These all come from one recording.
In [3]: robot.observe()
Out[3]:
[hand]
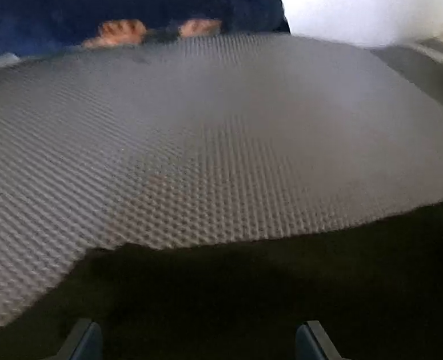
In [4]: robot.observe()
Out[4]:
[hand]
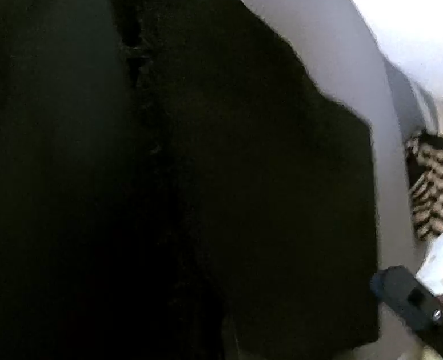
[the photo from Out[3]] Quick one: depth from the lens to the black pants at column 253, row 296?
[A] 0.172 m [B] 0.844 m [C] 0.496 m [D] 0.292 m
A
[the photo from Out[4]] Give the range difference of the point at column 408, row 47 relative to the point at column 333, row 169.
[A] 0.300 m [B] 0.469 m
B
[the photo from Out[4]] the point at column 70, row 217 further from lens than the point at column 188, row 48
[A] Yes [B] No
B
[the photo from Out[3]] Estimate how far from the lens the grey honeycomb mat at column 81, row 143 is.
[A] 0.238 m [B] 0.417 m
A
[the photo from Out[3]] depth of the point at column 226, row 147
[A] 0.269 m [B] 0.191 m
A
